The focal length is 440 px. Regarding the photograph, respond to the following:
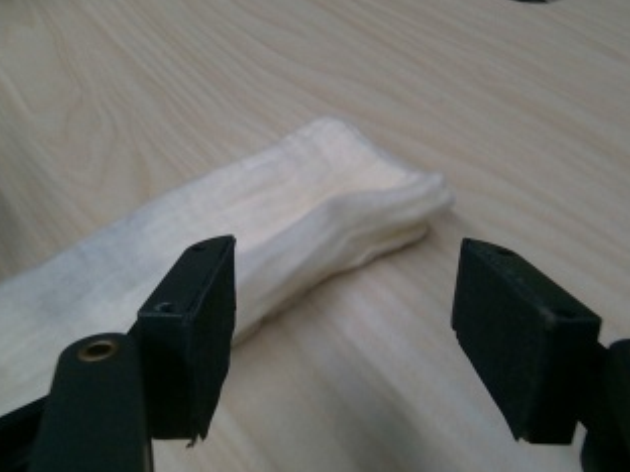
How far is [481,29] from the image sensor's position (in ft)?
0.810

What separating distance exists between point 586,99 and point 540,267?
0.338 feet

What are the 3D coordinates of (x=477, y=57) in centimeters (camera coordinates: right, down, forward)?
(8.6, -9.4, 23.3)

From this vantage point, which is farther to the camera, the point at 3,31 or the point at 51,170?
the point at 3,31

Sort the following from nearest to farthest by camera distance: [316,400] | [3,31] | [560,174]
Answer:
[316,400]
[560,174]
[3,31]

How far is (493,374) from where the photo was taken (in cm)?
8.4

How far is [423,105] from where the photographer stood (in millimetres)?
213

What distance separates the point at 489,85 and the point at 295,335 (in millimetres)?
160

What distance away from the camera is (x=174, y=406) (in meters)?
0.069

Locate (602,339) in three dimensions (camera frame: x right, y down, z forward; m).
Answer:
(0.096, 0.035, 0.148)

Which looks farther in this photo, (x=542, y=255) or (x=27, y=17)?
(x=27, y=17)

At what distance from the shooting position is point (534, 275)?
0.082 m

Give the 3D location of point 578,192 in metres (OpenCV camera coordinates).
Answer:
(0.108, -0.018, 0.183)

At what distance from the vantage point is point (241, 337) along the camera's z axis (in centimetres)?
15.1

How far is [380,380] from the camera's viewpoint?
0.143 m

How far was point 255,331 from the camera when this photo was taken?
0.153m

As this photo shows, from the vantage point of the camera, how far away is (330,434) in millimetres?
134

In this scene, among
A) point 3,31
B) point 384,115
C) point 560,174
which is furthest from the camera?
point 3,31

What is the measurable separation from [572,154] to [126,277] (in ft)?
0.629

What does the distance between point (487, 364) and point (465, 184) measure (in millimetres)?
114

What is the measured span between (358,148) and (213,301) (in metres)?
0.120

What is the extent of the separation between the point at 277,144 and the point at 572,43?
0.173 metres

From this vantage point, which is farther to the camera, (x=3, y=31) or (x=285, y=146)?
(x=3, y=31)
